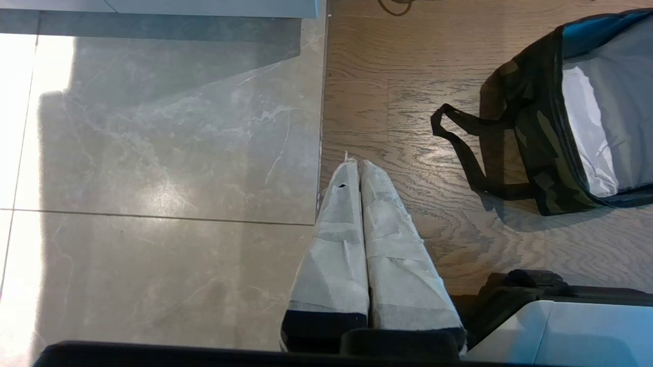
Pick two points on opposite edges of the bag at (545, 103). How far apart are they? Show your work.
Actual span ≈ 28.0 cm
Edges: (539, 40), (557, 214)
Span in the image = √((557 - 539)² + (214 - 40)²) = 175 px
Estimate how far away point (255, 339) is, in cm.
57.6
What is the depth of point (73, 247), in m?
0.597
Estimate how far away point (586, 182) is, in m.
0.457
